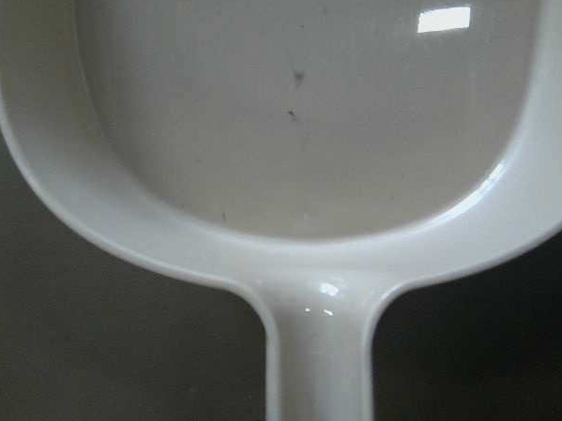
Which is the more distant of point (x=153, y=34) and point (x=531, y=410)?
point (x=531, y=410)
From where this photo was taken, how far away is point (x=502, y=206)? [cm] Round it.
18 centimeters
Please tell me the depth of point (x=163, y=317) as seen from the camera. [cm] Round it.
23 centimeters
